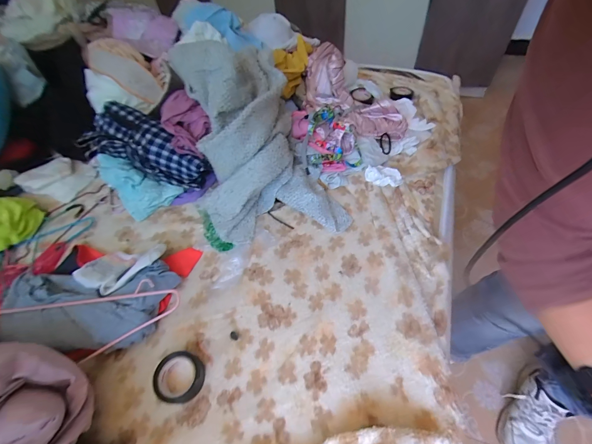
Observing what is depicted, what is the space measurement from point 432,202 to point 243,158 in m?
0.394

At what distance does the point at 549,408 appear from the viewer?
707 mm

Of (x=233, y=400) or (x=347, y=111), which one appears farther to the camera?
(x=347, y=111)

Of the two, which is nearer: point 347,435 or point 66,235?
point 347,435

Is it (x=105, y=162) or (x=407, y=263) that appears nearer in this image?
(x=407, y=263)

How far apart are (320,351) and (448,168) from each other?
507 millimetres

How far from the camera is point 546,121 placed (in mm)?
211

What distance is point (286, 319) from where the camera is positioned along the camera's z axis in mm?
497

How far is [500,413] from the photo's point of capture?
2.560 ft

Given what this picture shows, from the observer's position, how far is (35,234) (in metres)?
0.628

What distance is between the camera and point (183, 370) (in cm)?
44.3

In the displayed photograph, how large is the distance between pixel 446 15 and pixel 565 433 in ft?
5.395

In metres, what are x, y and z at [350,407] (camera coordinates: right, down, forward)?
(0.076, 0.261, 0.417)

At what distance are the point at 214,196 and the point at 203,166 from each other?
0.211 ft

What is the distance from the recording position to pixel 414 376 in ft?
1.417

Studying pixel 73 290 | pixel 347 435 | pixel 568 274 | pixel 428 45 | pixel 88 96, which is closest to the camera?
pixel 568 274

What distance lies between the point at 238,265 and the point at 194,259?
9.1 cm

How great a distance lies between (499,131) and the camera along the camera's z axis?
5.094 ft

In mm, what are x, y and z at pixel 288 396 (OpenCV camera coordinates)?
(-11, 252, 429)

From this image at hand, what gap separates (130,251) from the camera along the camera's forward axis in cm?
59.8

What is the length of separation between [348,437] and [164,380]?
26.8 cm

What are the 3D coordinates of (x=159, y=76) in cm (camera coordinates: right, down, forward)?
(-36.2, -38.5, 78.8)

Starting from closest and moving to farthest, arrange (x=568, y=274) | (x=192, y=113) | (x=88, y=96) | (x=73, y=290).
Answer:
(x=568, y=274) → (x=73, y=290) → (x=192, y=113) → (x=88, y=96)
